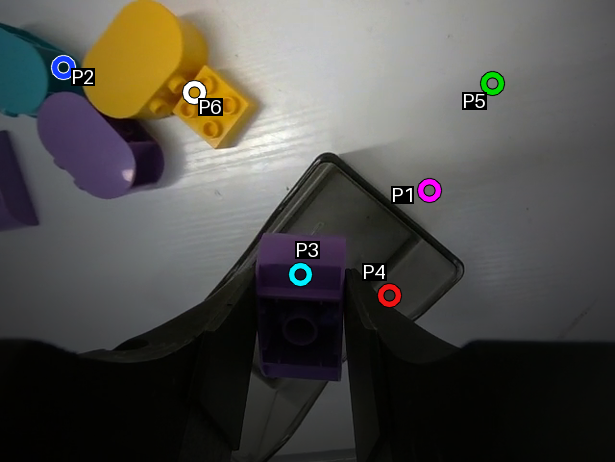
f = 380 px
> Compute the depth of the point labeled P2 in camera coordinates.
approximately 207 mm
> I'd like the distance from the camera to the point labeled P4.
approximately 233 mm
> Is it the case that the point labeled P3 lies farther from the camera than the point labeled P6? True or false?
false
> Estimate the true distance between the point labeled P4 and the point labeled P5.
approximately 132 mm
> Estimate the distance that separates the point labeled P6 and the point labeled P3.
approximately 124 mm
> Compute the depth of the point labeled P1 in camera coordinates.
approximately 216 mm
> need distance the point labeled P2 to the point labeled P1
approximately 217 mm
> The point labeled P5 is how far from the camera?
approximately 199 mm
